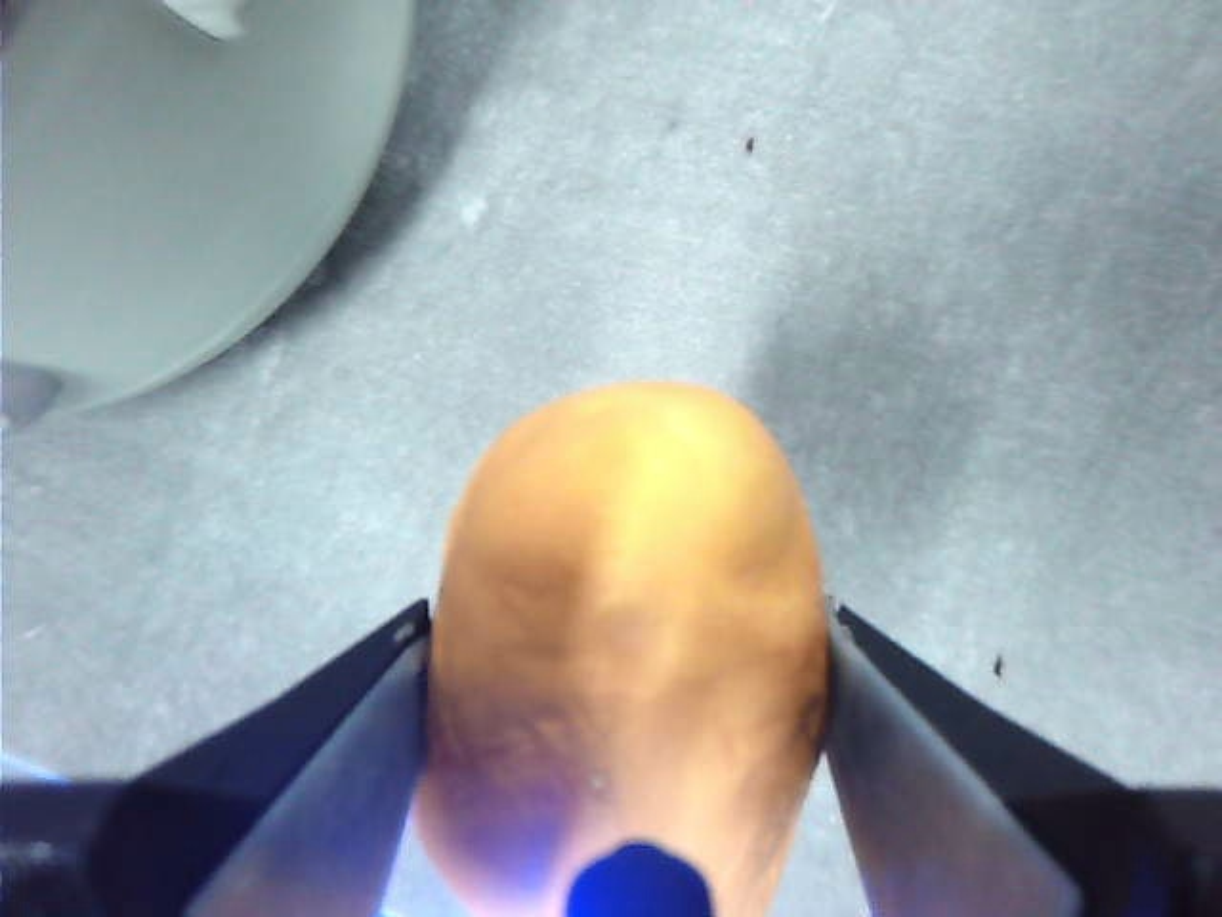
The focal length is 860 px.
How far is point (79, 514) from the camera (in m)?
0.289
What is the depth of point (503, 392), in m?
0.268
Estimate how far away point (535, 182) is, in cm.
26.8
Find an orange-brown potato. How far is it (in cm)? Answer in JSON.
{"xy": [631, 663], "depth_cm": 9.4}
